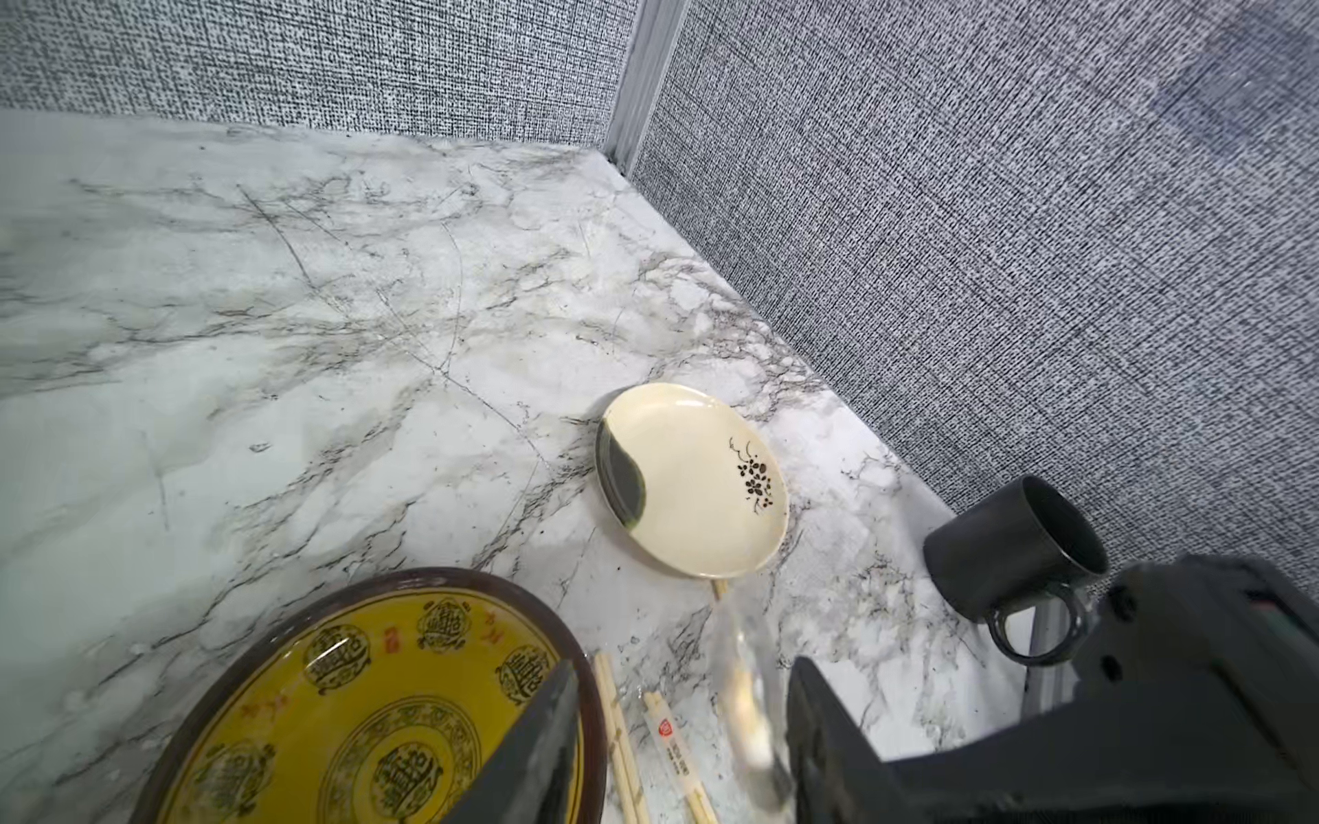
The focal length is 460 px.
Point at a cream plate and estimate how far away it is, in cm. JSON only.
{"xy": [684, 461], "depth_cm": 33.3}
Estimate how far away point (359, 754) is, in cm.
17.4
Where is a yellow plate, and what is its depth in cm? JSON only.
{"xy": [354, 719], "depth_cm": 17.8}
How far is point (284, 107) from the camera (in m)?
0.375
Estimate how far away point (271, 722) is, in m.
0.167
